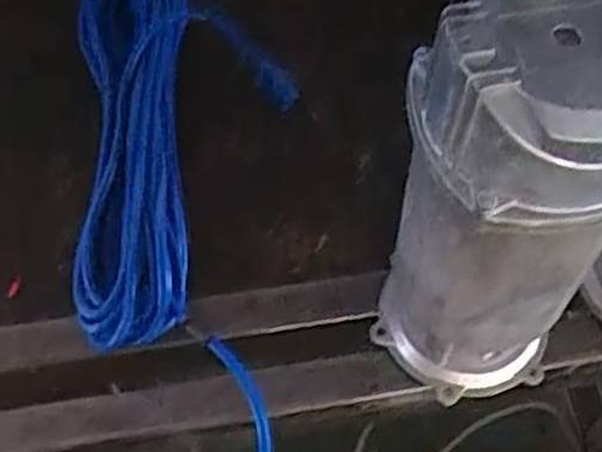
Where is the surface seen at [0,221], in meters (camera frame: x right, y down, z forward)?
(-0.322, -0.005, 0.901)

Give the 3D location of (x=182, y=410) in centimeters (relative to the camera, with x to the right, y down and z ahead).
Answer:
(-8.3, 12.9, 58.5)

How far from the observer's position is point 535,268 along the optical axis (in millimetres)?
449

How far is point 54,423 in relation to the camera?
577 mm

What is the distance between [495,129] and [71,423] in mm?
366

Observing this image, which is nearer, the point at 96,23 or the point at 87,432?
the point at 87,432

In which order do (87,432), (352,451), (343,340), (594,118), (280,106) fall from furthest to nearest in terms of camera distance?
1. (352,451)
2. (280,106)
3. (343,340)
4. (87,432)
5. (594,118)

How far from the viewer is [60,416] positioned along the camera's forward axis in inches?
22.87

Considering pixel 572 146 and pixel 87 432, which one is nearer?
pixel 572 146

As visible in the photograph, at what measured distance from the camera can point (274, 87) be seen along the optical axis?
722 millimetres

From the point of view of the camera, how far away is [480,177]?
40.8 cm

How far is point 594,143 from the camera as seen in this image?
1.209 feet

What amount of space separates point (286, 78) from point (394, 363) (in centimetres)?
26.6

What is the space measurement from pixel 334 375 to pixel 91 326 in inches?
6.85

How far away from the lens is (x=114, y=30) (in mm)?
693

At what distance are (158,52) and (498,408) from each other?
902 mm

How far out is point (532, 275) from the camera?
0.46 metres

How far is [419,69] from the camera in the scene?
44.3 centimetres

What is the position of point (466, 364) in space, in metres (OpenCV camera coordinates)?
(0.120, 0.100, 0.593)

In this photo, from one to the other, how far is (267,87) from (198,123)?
7.3cm

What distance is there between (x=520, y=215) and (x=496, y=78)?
7.2cm

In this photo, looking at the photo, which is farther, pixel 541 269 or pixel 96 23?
pixel 96 23

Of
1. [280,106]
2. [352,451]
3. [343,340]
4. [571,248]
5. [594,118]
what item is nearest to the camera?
[594,118]
